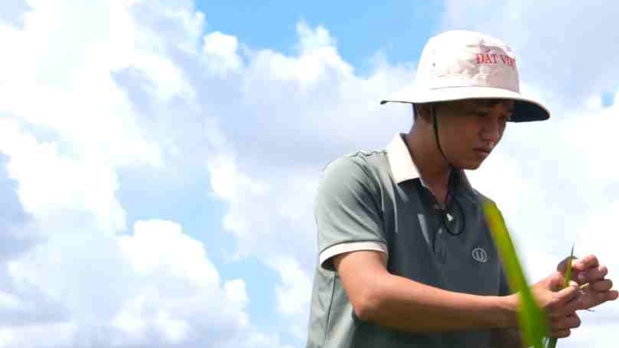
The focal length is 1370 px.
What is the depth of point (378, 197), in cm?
263.3
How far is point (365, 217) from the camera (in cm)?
257.0
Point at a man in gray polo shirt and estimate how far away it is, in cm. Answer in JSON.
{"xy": [420, 283], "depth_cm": 259.6}
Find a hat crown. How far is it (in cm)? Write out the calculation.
Location: (468, 62)
Edge pixels: (418, 59), (518, 70)
Apparent size = sqrt((518 - 418)^2 + (70 - 59)^2) = 101 px
Actual size: about 19.7 cm
Distance = focal length * actual size / apparent size = 1370 * 19.7 / 101 = 267.2 cm
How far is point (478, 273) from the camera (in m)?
2.819
